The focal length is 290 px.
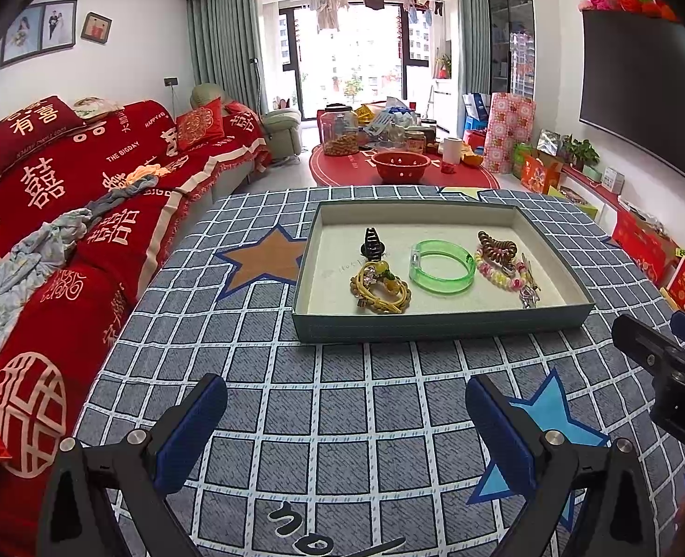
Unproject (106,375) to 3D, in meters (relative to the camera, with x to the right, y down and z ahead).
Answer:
(-0.246, 0.096, 0.209)

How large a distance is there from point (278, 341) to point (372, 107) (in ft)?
5.270

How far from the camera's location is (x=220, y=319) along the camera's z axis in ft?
0.877

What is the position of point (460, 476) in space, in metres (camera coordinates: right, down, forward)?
(0.076, 0.126, 0.141)

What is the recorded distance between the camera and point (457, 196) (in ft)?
1.543

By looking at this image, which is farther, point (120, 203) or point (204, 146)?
point (204, 146)

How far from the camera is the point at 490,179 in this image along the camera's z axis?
884mm

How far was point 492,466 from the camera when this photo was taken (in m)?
0.141

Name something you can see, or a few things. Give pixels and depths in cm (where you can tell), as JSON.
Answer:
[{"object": "brown coil tie", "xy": [496, 245]}, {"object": "silver charm", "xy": [528, 294], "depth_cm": 25.7}, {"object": "black hair clip", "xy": [374, 244], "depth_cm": 30.3}, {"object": "shallow grey-green tray", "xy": [435, 331], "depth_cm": 22.2}, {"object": "red sofa", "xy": [64, 199]}, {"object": "green bangle", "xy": [442, 266]}]

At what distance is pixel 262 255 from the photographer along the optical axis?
1.148 feet

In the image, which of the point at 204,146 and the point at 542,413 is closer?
the point at 542,413

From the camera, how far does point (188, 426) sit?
2.60 inches

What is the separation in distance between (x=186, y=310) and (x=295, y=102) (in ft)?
15.446

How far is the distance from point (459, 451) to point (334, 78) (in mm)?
4838

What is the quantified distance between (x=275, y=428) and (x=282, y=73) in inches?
191.41

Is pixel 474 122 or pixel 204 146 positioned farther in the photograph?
pixel 474 122

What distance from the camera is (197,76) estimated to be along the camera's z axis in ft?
7.907

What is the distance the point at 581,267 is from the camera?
297mm
